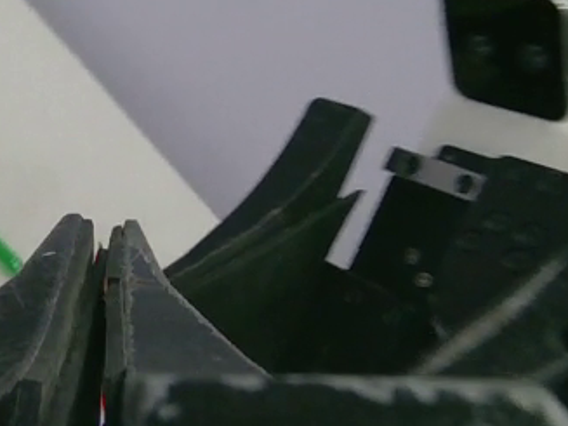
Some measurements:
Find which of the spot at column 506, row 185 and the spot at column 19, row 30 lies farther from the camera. the spot at column 19, row 30
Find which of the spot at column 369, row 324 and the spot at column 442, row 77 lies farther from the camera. the spot at column 442, row 77
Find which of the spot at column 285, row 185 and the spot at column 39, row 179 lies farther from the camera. the spot at column 39, row 179
